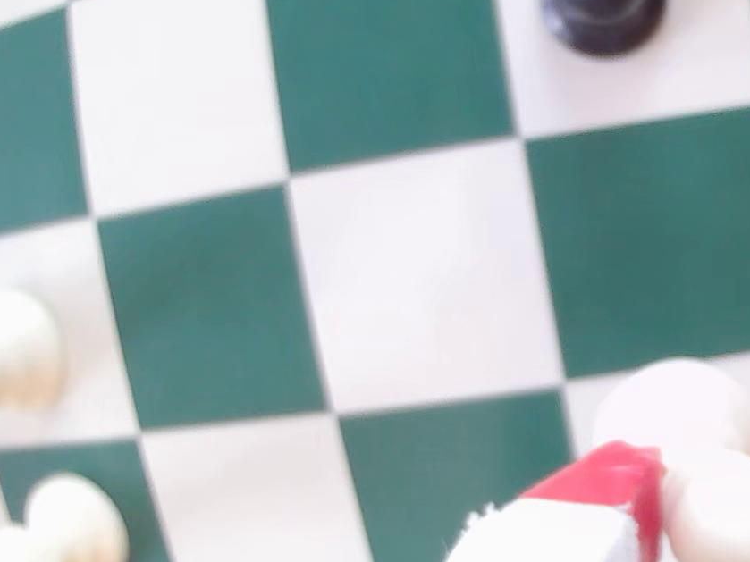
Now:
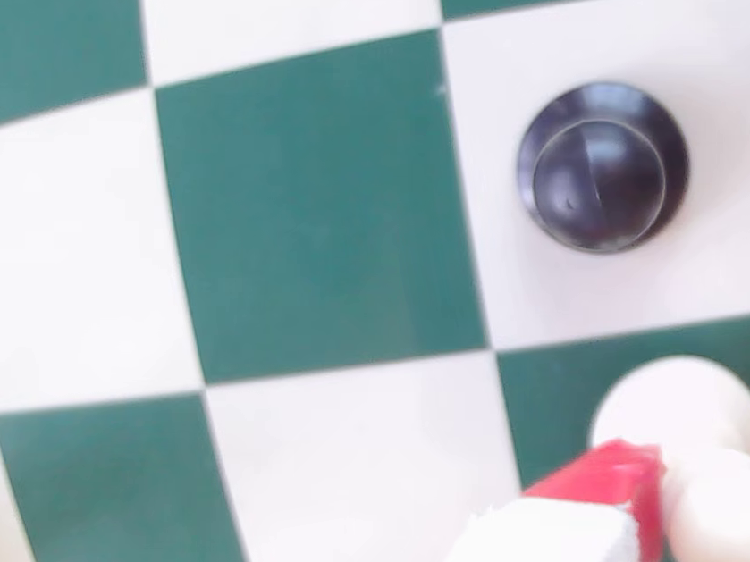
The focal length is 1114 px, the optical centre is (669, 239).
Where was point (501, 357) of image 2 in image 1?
[529, 145]
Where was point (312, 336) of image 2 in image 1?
[377, 132]
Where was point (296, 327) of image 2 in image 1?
[365, 126]
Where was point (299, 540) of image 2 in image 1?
[356, 304]
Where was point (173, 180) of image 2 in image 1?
[272, 18]
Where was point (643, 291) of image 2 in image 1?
[633, 91]
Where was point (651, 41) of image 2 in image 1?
out of view
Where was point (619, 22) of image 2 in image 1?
out of view
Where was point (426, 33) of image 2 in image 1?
out of view
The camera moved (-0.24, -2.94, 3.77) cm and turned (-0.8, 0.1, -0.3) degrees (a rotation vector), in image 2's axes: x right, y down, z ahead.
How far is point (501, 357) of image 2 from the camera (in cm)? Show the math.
Match in image 1: (529, 145)
Lens distortion: small
With the camera's turn undone = (529, 145) rotated by (0.8, -0.1, 0.3) degrees = (527, 129)
Disparity in y = 129 − 357 = -228 px
Pixels from centre = 129 − 239 = -110 px
Depth = (focal length × move down − pixels from centre × move ahead) / disparity = (1114 × (-2.94) − (-110) × 3.77) / (-228) = (-3275.16 − (-414.7)) / (-228) = -2860.46 / (-228) = 12.5 cm
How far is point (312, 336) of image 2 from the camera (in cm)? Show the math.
Match in image 1: (377, 132)
Lens distortion: too large to triangulate
Estimated depth ≈ 12.1 cm
